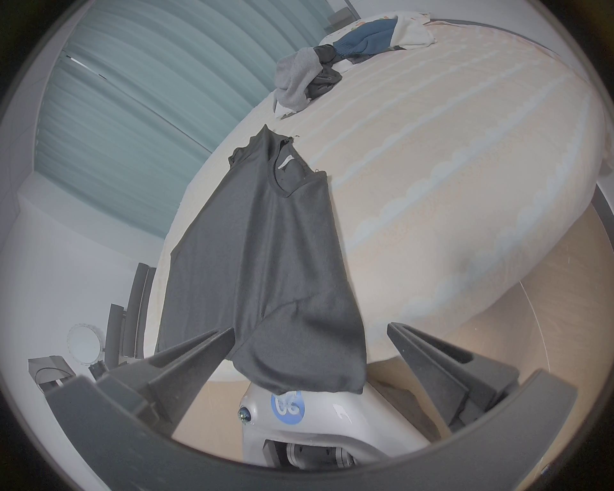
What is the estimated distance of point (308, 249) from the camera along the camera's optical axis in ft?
0.540

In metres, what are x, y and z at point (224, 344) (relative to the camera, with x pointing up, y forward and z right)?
(-0.055, 0.079, -0.046)

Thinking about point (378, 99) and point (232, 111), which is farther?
point (232, 111)

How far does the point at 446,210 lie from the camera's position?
0.341 ft

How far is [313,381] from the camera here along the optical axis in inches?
5.05

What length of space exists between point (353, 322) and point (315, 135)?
0.947 feet

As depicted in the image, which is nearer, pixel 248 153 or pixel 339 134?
pixel 339 134

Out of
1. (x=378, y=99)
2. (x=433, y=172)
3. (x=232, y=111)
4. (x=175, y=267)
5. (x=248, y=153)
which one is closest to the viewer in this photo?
(x=433, y=172)

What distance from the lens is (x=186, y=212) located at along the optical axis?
71.9 cm

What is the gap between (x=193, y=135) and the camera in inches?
46.72

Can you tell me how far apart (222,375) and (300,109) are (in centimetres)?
57.1

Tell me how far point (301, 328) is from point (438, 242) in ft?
0.432

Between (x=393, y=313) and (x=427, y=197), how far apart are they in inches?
3.85

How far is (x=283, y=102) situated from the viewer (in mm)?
333

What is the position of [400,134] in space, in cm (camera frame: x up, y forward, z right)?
(12.8, 15.4, 10.9)

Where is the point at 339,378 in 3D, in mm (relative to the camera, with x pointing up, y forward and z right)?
(-113, 117, 28)

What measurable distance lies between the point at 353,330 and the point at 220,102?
1.783 metres

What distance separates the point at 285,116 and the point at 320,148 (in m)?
0.275

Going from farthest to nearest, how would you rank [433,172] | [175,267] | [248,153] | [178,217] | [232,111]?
1. [232,111]
2. [178,217]
3. [175,267]
4. [248,153]
5. [433,172]

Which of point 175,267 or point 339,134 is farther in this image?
point 175,267

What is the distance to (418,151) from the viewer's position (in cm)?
13.4

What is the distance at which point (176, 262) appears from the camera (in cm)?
47.8

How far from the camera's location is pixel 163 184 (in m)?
1.455
